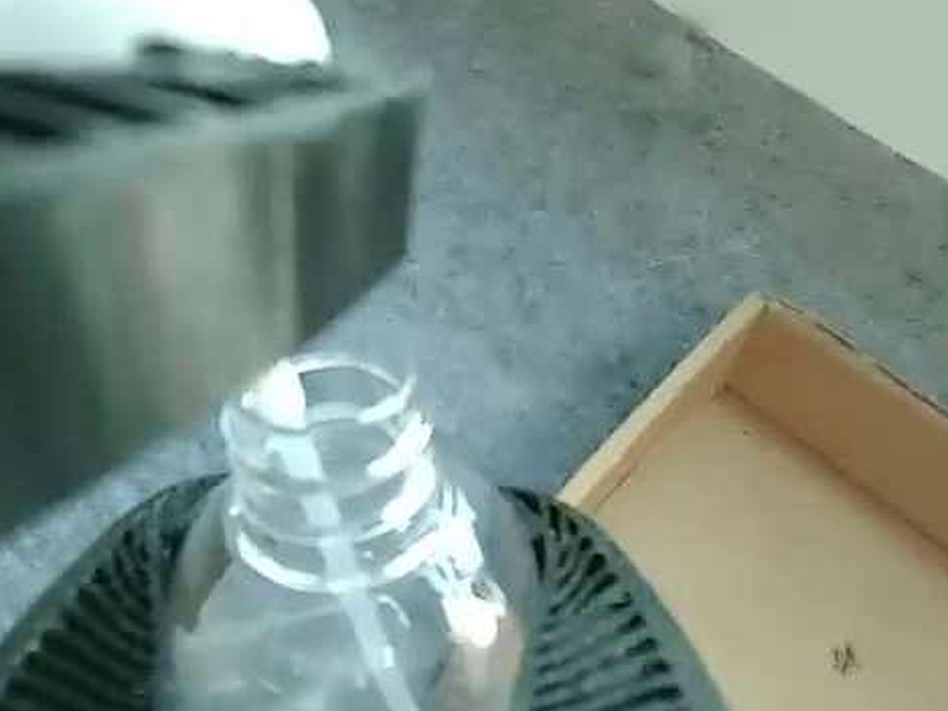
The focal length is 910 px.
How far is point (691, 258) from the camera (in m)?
0.344
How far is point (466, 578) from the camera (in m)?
0.101
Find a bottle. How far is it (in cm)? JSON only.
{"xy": [355, 586], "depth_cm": 9.8}
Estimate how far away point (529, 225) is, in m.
0.341
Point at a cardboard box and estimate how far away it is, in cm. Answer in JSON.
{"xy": [823, 527], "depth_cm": 27.9}
